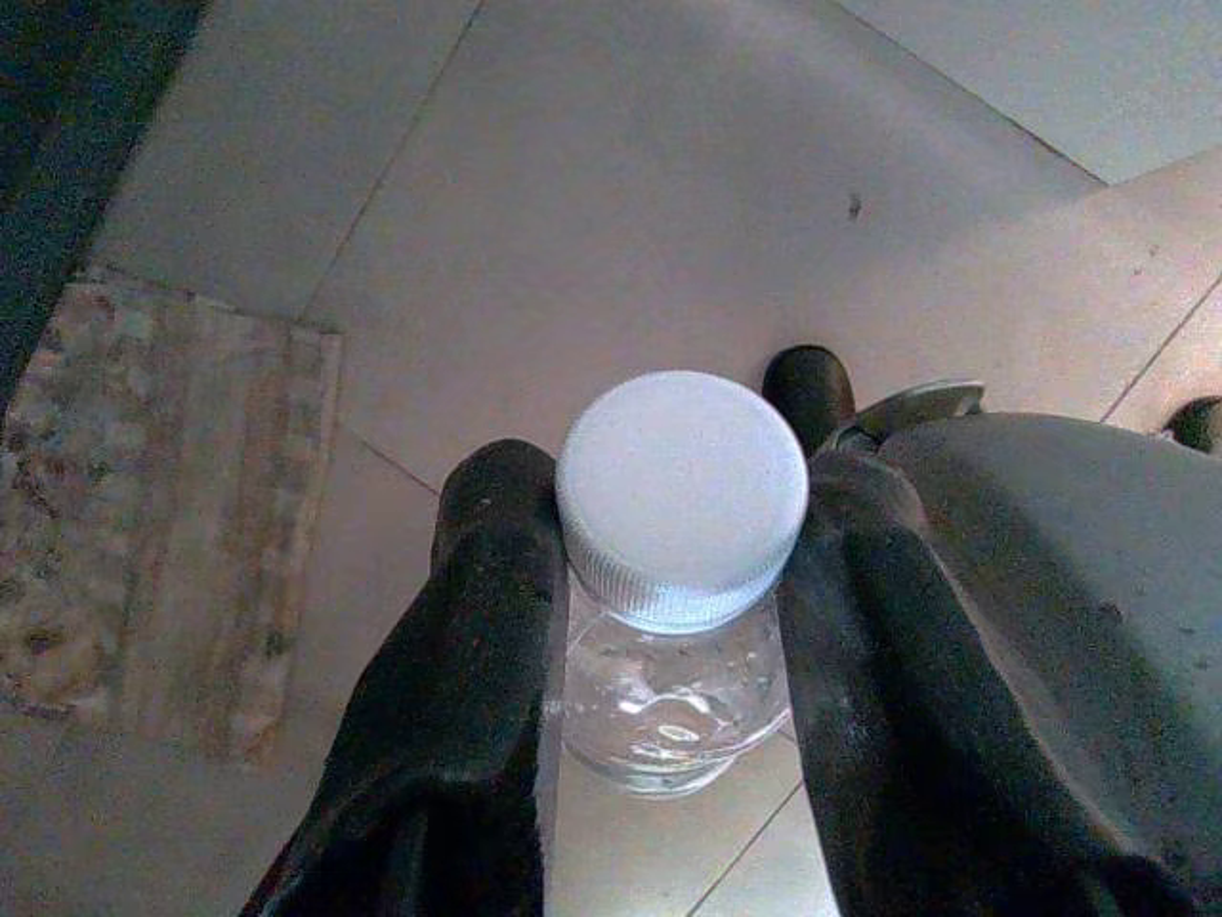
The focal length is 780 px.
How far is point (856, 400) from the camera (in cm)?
62.8
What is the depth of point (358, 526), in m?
0.706
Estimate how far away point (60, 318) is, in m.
0.705
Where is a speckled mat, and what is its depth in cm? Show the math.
Position in the image: (151, 518)
Opposite edges: (114, 731), (193, 295)
Apparent size = sqrt((193 - 114)^2 + (731 - 295)^2) = 443 px
True size: about 43.6 cm
Distance = focal length * true size / apparent size = 780 * 43.6 / 443 = 76.8 cm
